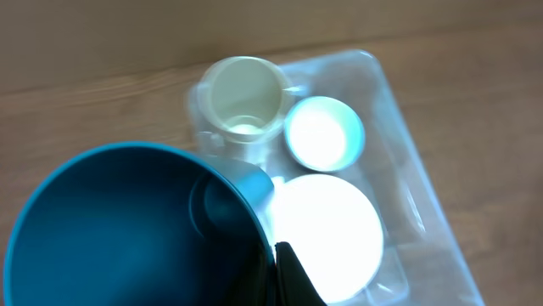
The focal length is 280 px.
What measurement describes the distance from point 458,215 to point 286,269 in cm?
53.7

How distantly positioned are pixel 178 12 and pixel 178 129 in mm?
189

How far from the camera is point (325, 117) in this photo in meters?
0.46

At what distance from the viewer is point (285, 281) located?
0.212 feet

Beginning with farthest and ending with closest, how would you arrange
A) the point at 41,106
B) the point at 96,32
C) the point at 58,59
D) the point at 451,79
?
the point at 451,79
the point at 41,106
the point at 58,59
the point at 96,32

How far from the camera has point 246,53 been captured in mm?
532

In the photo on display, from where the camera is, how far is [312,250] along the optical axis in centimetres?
43.2

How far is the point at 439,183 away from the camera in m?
0.50

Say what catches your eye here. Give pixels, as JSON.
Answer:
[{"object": "blue cup", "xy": [127, 229]}]

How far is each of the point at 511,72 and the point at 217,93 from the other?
25.50 inches

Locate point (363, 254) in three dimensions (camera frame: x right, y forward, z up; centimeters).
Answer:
(14.2, 43.0, -15.7)

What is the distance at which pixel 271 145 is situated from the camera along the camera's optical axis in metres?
0.49

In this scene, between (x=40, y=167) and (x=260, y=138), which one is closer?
(x=260, y=138)

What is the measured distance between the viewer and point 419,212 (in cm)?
38.7

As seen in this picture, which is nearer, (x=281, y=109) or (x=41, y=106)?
(x=281, y=109)

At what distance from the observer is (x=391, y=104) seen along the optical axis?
39.0 centimetres

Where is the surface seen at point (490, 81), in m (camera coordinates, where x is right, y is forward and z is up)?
(0.462, 0.578, 0.154)

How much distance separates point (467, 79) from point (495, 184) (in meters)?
0.22
